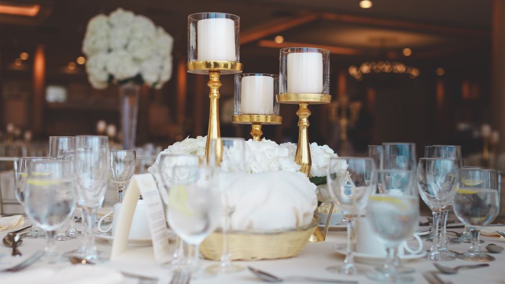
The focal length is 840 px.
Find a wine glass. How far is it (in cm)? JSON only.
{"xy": [226, 184], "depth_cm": 139.0}
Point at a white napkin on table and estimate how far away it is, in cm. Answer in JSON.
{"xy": [270, 200], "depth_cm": 140.5}
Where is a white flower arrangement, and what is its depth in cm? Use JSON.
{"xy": [127, 50], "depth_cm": 349.7}
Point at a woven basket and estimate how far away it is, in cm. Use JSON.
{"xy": [259, 243], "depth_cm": 141.2}
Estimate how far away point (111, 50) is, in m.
3.495
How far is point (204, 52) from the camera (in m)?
1.625
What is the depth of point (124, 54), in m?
3.456
